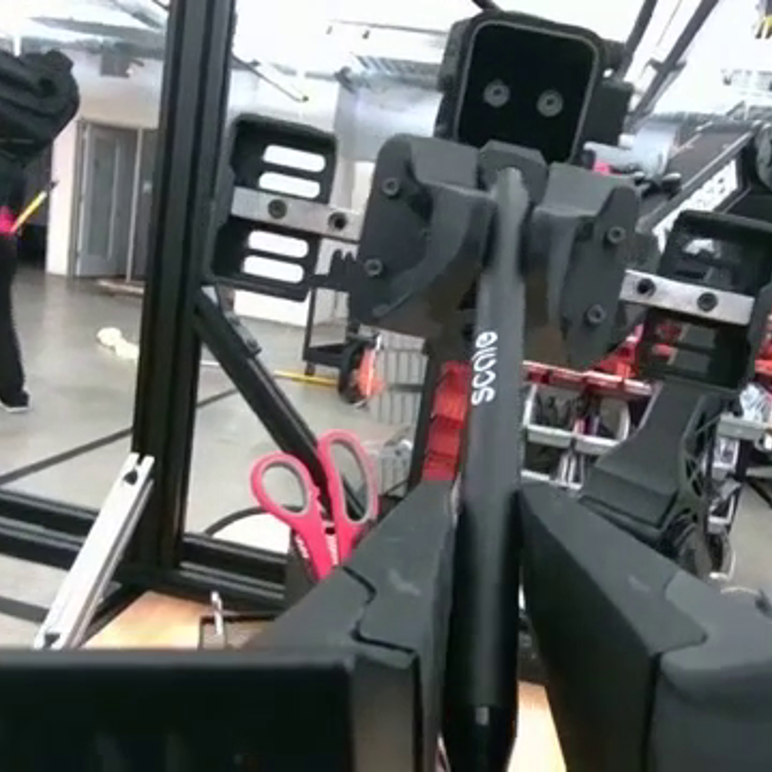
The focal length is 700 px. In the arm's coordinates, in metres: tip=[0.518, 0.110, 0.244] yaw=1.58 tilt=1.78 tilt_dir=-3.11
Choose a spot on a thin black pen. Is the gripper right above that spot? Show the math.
Thin black pen: pixel (481, 365)
Where the gripper would land: (482, 507)
Offset right in the picture ≈ -0.002 m
Offset up in the picture ≈ 0.018 m
Picture right, in the arm's axes = (cos(yaw), sin(yaw)) = (cos(1.58), sin(1.58)) = (-0.009, 1.000)
Picture up, in the arm's axes = (-sin(yaw), cos(yaw)) = (-1.000, -0.009)
Move = offset right · picture right + offset up · picture up = -0.002 · (-0.009, 1.000) + 0.018 · (-1.000, -0.009) = (-0.018, -0.002) m
New position = tip + move = (0.518, 0.110) + (-0.018, -0.002) = (0.500, 0.108) m
Distance to move = √((-0.018)² + (-0.002)²) = 0.018 m
Lined up (within 0.02 m)? 0.018 < 0.02, so yes
